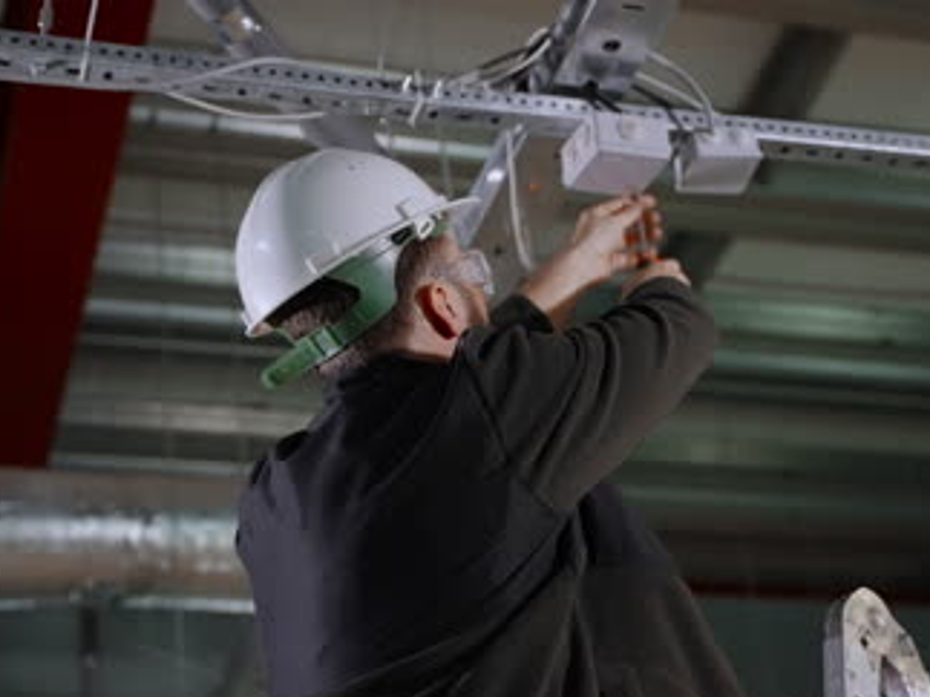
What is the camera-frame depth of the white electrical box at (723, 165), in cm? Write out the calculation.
Edge pixels: (673, 161), (761, 161)
Actual span parallel to the image plane ≈ 13.5 cm
Span in pixels = 761 - 673 = 88 px
Focal length ≈ 1450 px
Distance from the camera = focal length × actual span / span in pixels = 1450 × 13.5 / 88 = 222.4 cm
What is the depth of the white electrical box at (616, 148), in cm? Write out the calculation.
Edge pixels: (560, 154), (672, 154)
Actual span parallel to the image plane ≈ 16.6 cm
Span in pixels = 672 - 560 = 112 px
Distance from the camera = focal length × actual span / span in pixels = 1450 × 16.6 / 112 = 214.9 cm
